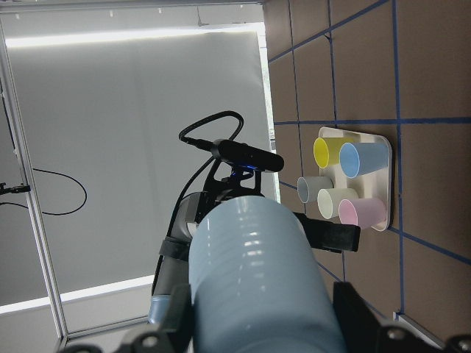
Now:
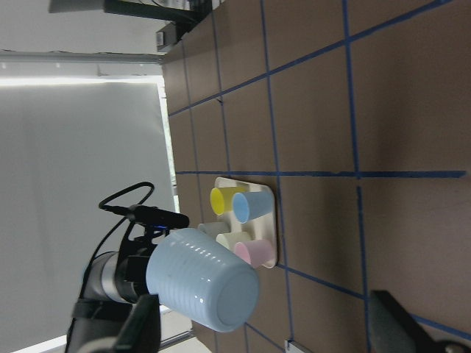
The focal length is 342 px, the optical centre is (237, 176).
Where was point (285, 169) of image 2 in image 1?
[408, 115]
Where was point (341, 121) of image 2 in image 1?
out of view
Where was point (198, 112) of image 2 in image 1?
[302, 55]
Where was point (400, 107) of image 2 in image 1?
out of view
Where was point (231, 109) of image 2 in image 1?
[342, 46]
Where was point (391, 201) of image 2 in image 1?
out of view
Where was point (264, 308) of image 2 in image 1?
[369, 273]
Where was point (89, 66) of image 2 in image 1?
[189, 12]
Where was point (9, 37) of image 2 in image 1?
out of view
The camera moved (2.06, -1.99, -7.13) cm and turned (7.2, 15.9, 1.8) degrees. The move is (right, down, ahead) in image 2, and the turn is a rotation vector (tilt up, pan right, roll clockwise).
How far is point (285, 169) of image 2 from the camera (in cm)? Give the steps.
Same point in image 1: (408, 115)
Lens distortion: small
Without the rotation = (408, 115) rotated by (-7.2, -15.9, -1.8) degrees = (299, 159)
Shift in x = 299 − 285 = 14 px
Pixels from centre = 299 − 237 = 62 px
Depth = (focal length × move right − pixels from centre × move ahead) / shift = (342 × 2.06 − 62 × (-7.13)) / 14 = (704.52 − (-442.06)) / 14 = 1146.58 / 14 = 81.9 cm
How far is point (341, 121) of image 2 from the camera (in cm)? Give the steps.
Same point in image 1: out of view, so can't triangulate
Estimated depth ≈ 64.0 cm
